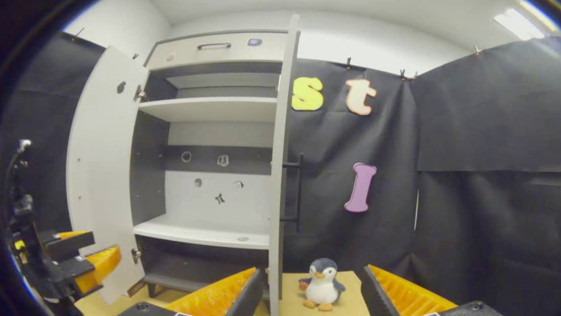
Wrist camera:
[request] What depth does the camera see the plush penguin at (321, 285) at in m? Digits only.
[reply] 0.664
[request] Between point (417, 43) and point (145, 243), which is nearer the lens?
[reply] point (145, 243)
[request] Tell me how far into the scene point (394, 257) sits, measured from the camera. Report lengths in m. Digits only.
[reply] 0.990
